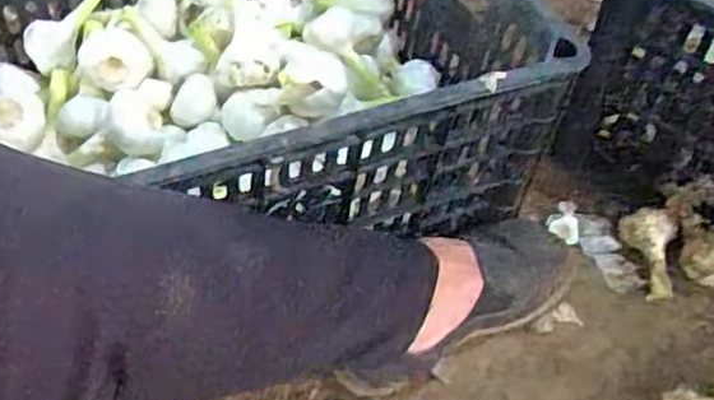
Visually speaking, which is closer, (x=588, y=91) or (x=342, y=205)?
(x=342, y=205)

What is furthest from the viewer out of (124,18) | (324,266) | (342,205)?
(124,18)

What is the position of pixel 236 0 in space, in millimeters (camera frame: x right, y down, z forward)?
(-99, -164, 620)

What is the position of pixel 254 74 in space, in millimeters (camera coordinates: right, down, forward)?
(-82, -100, 602)

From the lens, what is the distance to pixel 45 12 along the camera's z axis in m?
0.638

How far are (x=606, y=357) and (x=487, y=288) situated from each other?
0.124m

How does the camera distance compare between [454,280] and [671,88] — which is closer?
[454,280]

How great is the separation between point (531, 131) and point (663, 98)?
0.152 meters

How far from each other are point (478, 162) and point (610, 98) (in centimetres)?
17.7

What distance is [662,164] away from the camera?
0.704 m

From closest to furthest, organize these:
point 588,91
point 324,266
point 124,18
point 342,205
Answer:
1. point 324,266
2. point 342,205
3. point 124,18
4. point 588,91

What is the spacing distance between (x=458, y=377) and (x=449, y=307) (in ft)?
0.252

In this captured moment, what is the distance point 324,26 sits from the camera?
68.1 cm

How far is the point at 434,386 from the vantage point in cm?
61.8

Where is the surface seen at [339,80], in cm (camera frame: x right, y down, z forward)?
(-1.4, -9.3, 59.2)

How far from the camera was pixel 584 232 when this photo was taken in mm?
715

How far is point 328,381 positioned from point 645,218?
1.025 feet

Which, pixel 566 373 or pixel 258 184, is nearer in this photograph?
pixel 258 184

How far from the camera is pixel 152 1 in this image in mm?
643

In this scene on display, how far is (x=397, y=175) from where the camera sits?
22.47 inches

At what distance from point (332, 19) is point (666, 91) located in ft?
0.959

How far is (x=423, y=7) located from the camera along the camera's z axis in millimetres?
716

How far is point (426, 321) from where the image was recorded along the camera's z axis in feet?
1.892
